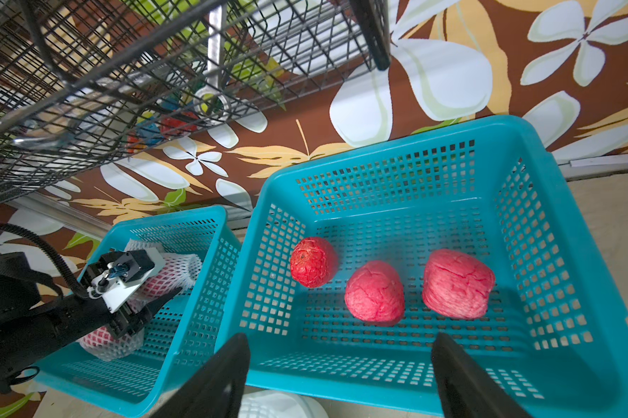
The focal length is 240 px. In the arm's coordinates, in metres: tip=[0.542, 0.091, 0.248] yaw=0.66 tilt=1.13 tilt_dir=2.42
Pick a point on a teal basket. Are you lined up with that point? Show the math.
Teal basket: at (124, 385)
Where the gripper would land if it went straight down: (404, 375)
Error right in the image ≈ -0.377 m
Error up in the image ≈ -0.003 m
Image right, in the arm's axes = (cos(yaw), sin(yaw)) = (cos(0.66), sin(0.66)) = (0.790, 0.613)
Image up, in the arm's axes = (-sin(yaw), cos(yaw)) = (-0.613, 0.790)
Move = error right × image right + error up × image up = -0.377 × (0.790, 0.613) + (-0.003) × (-0.613, 0.790) = (-0.296, -0.233) m
Goal = tip + move = (0.542, 0.091) + (-0.296, -0.233) = (0.246, -0.142) m
Length of the move = √((-0.296)² + (-0.233)²) = 0.377 m
Lined up (within 0.02 m)? 0.377 ≥ 0.02, so no
